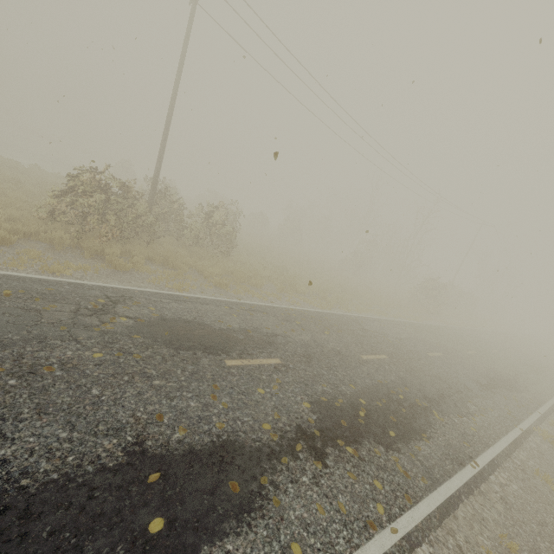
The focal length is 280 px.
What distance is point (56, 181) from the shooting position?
17266 mm

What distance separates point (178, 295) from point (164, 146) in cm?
880

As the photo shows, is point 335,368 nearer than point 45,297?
No

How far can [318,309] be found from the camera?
1317 cm

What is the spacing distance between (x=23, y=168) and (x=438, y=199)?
34492 millimetres

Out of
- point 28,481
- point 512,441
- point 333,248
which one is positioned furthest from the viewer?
point 333,248

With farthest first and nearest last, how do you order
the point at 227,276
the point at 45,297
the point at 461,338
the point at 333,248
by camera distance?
the point at 333,248 > the point at 461,338 > the point at 227,276 > the point at 45,297

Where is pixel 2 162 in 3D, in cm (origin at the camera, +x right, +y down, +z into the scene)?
(-1667, -695, 1680)

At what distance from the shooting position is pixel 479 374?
1222 cm

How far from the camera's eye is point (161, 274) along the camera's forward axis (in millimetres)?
9688

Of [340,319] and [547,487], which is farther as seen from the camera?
[340,319]

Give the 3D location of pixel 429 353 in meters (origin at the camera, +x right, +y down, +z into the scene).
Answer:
(6.76, 3.39, 12.26)

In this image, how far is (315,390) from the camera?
6.16 m

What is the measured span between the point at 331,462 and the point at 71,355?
4561 millimetres

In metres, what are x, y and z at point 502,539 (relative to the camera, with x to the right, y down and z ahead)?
(3.71, 4.33, 4.56)

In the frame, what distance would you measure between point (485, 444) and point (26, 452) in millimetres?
9138

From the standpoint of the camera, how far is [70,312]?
18.2 ft

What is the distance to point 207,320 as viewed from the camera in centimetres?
743

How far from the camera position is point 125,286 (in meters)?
8.01

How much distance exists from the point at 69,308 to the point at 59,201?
21.0 ft

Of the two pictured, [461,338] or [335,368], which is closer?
[335,368]

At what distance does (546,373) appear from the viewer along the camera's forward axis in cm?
1839

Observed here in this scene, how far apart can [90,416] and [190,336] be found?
9.21 ft
